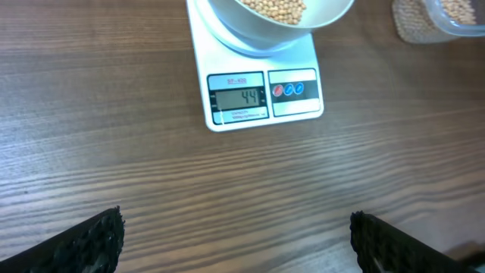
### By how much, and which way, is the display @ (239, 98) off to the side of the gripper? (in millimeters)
left by 4

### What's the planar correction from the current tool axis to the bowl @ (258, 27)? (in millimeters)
right by 14, up by 64

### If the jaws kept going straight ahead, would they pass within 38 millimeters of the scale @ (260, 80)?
Yep.

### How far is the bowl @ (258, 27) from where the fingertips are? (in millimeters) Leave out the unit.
180

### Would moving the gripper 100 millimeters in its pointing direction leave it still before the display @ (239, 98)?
Yep.

